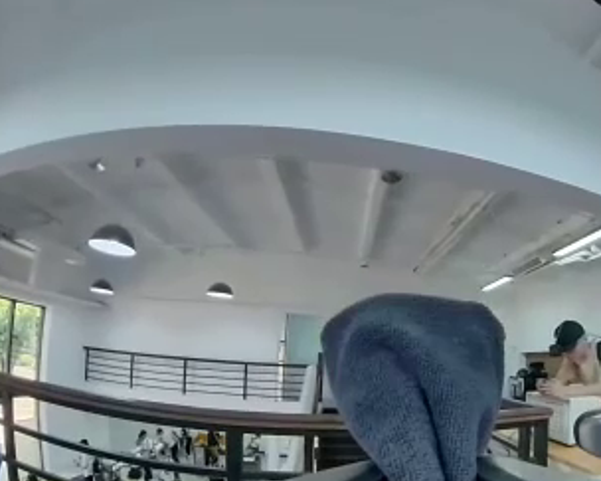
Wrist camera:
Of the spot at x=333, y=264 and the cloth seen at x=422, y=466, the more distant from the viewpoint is the spot at x=333, y=264.
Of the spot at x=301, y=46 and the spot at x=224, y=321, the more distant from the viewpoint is the spot at x=224, y=321.
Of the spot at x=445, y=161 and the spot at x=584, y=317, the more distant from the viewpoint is the spot at x=584, y=317.
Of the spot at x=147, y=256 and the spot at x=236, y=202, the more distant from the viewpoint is the spot at x=147, y=256.
